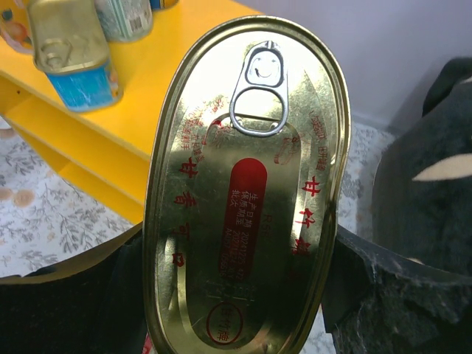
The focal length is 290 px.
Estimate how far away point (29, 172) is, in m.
0.598
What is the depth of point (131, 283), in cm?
9.7
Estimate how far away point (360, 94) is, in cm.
71.1
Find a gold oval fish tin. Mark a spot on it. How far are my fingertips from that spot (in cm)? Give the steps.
Where the fingertips would meet: pixel (237, 216), depth ≈ 14.9 cm
Gold oval fish tin: pixel (249, 154), depth ≈ 10.2 cm
Ahead = object depth - fingertip depth = 10.2 - 14.9 = -4.7 cm
Right of the fingertips ≈ 0.5 cm
Down from the fingertips ≈ -2.8 cm
Straight-line distance = sqrt(ahead^2 + right^2 + down^2) = sqrt((-4.7)^2 + 0.5^2 + (-2.8)^2) = 5.5 cm
